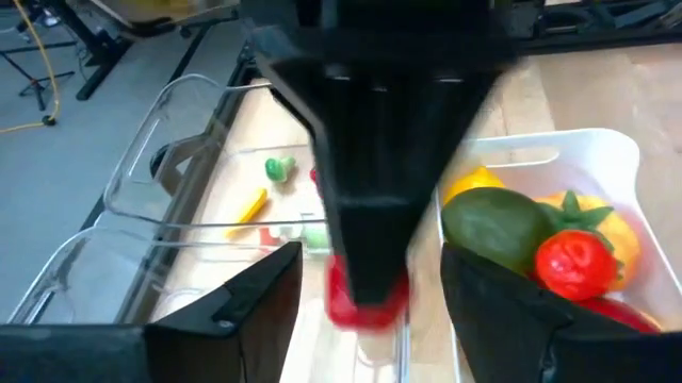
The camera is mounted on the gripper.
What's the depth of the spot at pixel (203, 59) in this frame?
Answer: 228.4 cm
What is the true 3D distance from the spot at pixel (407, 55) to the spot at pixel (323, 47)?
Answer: 1.8 cm
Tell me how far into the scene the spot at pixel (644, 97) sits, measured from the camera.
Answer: 35.1 cm
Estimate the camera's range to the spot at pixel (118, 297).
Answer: 31.3 cm
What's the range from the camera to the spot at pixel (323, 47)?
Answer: 7.3 cm
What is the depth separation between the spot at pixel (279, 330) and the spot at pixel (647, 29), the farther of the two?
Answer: 29.5 cm
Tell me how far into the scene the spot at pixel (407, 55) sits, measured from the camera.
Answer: 7.5 cm
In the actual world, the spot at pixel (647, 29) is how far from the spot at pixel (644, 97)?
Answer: 8.9 cm
